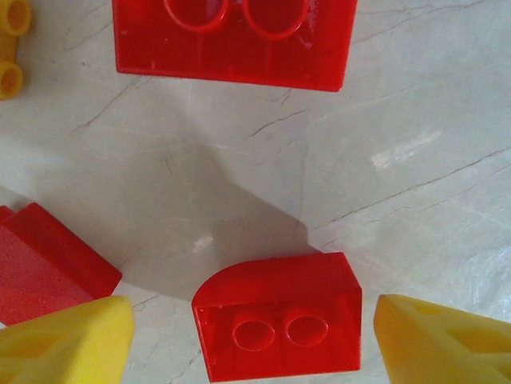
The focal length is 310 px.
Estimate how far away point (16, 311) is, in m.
0.099
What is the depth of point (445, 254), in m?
0.110
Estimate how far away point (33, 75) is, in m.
0.087
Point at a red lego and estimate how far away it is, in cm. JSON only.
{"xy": [275, 318], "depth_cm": 9.2}
